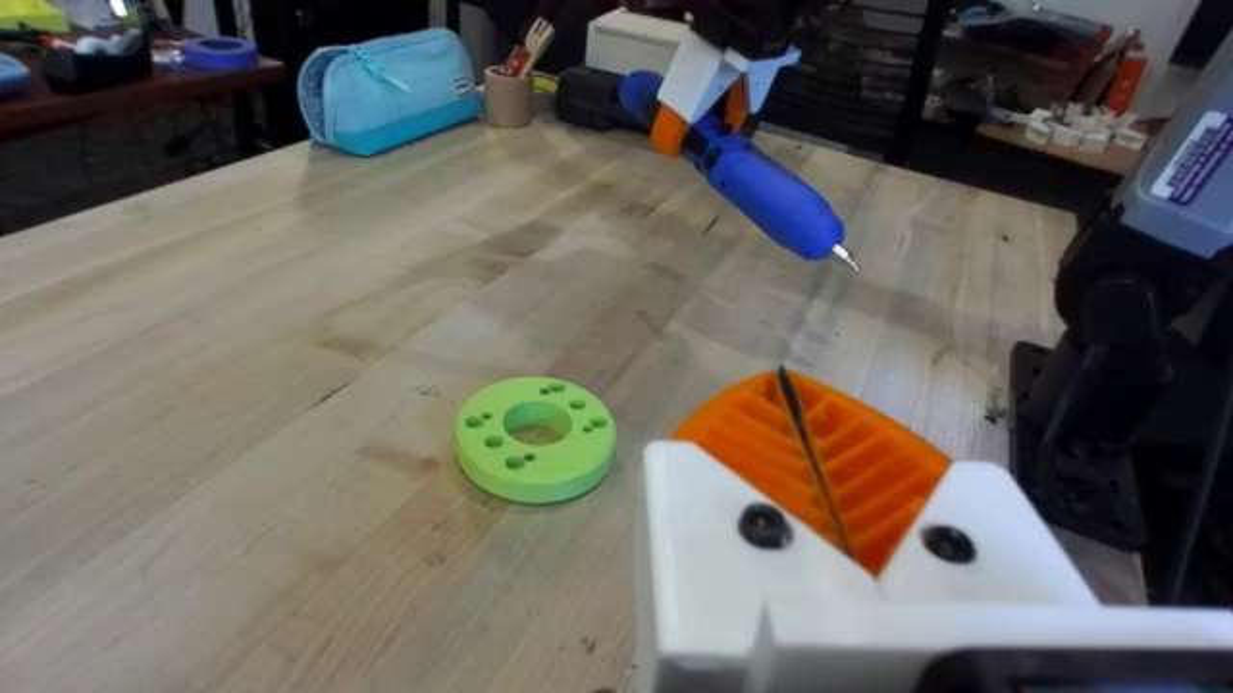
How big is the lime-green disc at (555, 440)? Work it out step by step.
Actual size ≈ 8.8 cm
Edge pixels: (455, 440), (613, 440)
Size in pixels = 613 − 455 = 158 px
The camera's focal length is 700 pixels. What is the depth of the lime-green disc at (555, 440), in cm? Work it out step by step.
Distance from the camera = focal length × actual size ÷ size in pixels = 700 × 8.8 ÷ 158 = 39.0 cm
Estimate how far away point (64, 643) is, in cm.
28.9
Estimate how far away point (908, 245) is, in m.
0.719
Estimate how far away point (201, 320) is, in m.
0.475
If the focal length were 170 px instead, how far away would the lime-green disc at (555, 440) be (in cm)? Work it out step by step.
Distance from the camera = focal length × actual size ÷ size in pixels = 170 × 8.8 ÷ 158 = 9.5 cm
